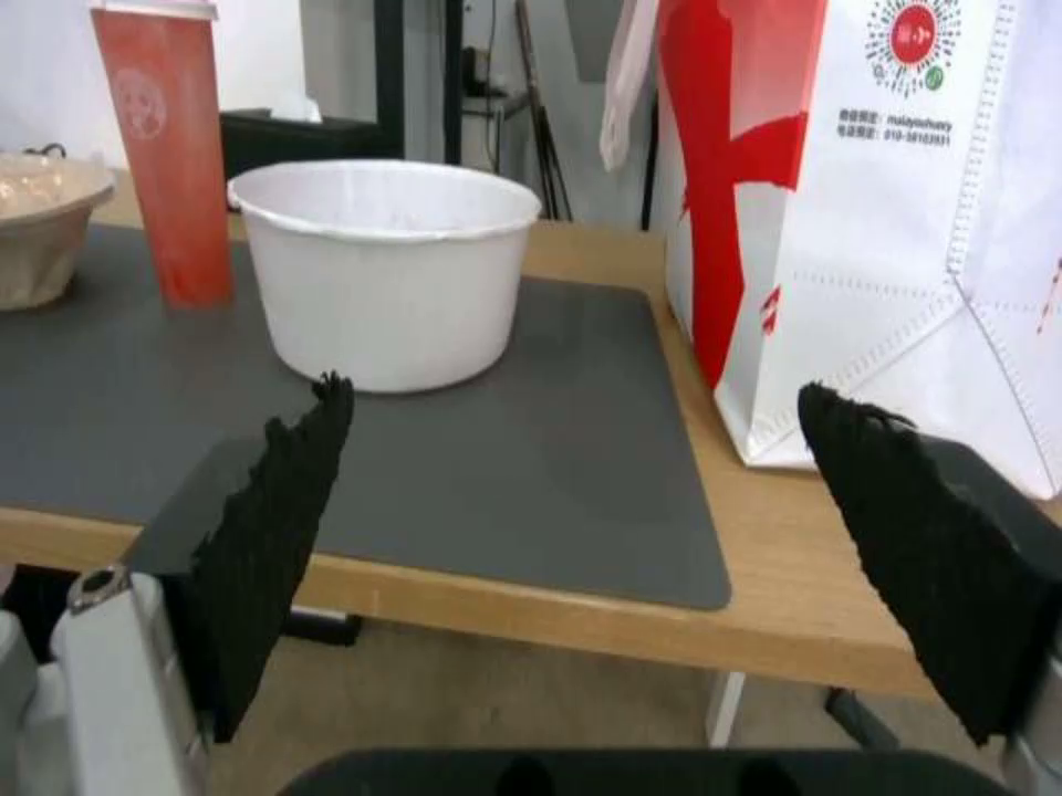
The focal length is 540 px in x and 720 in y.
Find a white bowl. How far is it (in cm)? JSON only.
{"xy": [388, 261], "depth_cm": 32.8}
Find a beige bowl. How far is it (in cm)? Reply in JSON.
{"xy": [42, 250], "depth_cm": 41.4}
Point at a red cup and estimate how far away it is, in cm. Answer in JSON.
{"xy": [156, 45], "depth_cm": 39.3}
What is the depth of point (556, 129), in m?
2.847
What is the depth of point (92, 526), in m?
0.263
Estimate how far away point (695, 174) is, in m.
0.367
